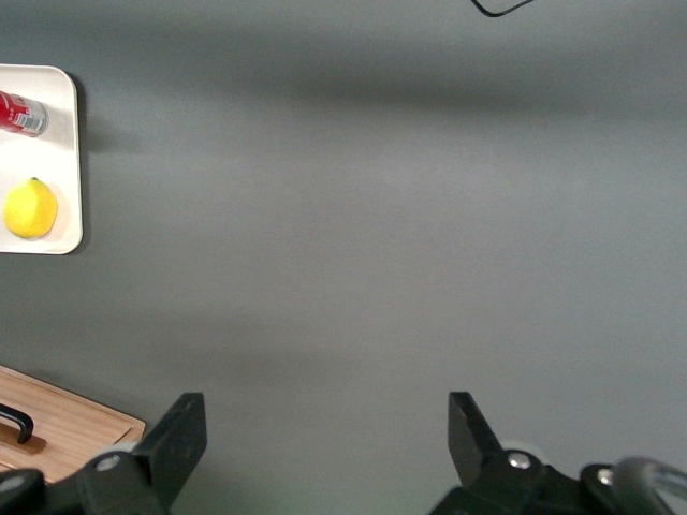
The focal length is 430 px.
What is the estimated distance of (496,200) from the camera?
60.0 cm

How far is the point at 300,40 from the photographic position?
1.858 feet

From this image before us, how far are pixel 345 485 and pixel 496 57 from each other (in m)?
0.663

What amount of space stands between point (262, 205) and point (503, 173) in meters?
0.340

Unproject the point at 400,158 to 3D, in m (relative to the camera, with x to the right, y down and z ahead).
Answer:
(0.070, -0.134, 0.591)

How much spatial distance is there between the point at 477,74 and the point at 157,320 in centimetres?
56.5

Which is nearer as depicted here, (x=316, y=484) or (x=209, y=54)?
(x=209, y=54)

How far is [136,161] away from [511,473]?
61.5cm

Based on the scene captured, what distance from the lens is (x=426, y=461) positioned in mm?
660

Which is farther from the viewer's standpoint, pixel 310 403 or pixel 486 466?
pixel 310 403

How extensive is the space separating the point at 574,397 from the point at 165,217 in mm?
657

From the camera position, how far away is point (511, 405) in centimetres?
64.9

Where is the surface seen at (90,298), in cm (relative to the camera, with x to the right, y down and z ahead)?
(-37.2, 6.4, 61.5)

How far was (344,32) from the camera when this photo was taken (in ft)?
1.857

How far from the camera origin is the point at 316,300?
2.028 ft

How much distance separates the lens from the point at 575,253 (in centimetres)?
61.3

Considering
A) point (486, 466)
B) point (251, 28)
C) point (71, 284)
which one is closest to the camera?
point (486, 466)

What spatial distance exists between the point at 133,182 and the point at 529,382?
640 millimetres

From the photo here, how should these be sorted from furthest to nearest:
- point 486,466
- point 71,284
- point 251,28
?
point 71,284 → point 251,28 → point 486,466

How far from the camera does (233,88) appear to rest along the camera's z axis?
57.4cm

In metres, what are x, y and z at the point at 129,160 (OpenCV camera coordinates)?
(-0.302, -0.129, 0.586)

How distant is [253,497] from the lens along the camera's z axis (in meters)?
0.666

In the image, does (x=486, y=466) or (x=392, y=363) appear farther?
(x=392, y=363)
